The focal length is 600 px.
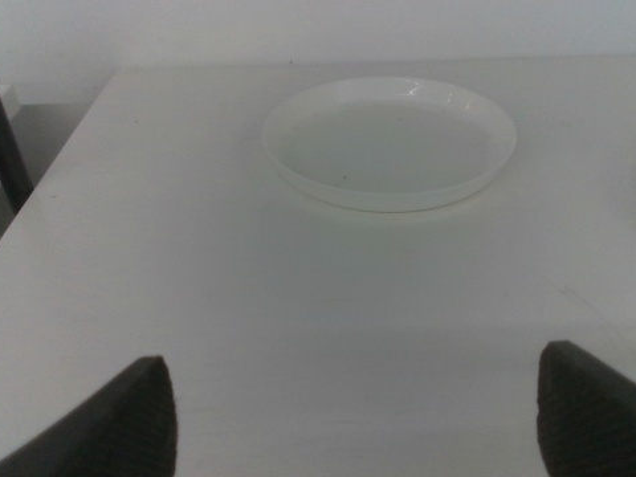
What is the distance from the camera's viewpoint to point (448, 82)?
55.7cm

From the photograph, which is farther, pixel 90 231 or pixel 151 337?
pixel 90 231

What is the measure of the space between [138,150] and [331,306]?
0.233 m

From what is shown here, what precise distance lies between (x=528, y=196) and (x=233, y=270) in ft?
0.655

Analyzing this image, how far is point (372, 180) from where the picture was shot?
417mm

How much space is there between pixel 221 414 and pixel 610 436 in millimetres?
203

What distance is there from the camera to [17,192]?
0.427 metres

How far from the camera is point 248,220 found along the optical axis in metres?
0.388

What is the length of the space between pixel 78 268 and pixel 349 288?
15.8 cm

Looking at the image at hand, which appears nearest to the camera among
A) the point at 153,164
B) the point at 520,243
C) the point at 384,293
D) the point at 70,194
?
the point at 384,293

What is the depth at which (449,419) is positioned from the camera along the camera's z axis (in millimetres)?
258

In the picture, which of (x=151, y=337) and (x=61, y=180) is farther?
(x=61, y=180)

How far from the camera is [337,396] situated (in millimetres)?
271

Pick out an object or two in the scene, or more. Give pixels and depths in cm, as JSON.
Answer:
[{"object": "white bowl", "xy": [390, 139], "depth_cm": 46.4}]

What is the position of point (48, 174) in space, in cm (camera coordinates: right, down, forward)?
(-19.4, -4.6, 44.3)

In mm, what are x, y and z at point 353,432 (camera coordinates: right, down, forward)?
(15, 82, 255)

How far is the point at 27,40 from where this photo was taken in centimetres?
59.0

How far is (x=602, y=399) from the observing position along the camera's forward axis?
0.092 meters
